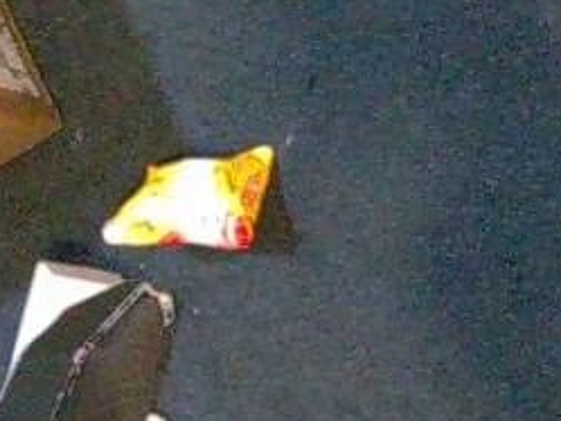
What would the yellow wrapper near column 194, row 203 measure tip to tip? -> 9.9 centimeters
open gripper how much for the yellow wrapper near column 194, row 203? -> 6.3 centimeters
